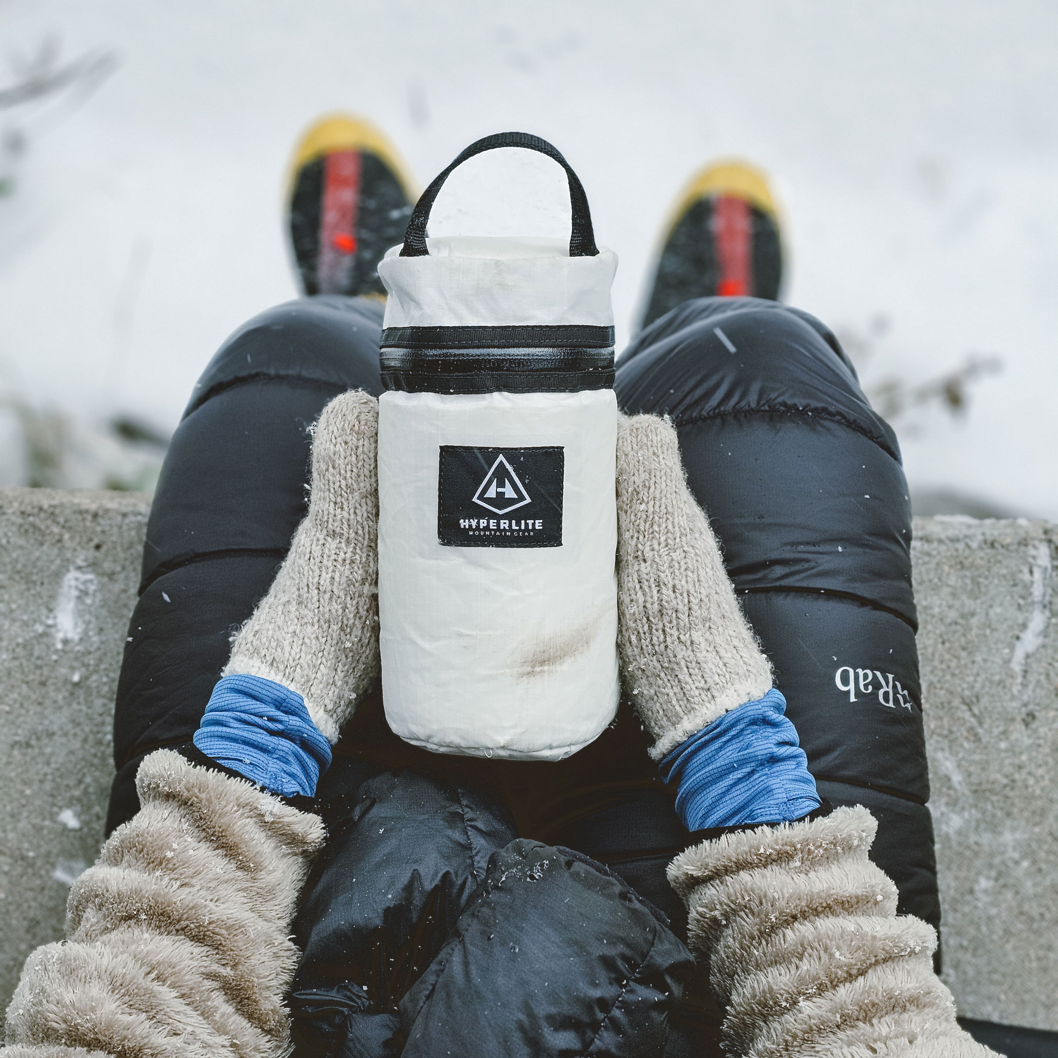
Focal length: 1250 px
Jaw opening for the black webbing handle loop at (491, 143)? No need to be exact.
approximately 3 in
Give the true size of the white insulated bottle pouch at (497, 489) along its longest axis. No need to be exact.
approximately 11 in
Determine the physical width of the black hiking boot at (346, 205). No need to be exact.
approximately 4 in
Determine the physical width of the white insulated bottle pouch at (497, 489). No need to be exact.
approximately 4 in
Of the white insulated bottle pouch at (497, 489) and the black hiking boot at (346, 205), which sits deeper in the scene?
the black hiking boot
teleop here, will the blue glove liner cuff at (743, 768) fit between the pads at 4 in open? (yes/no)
yes
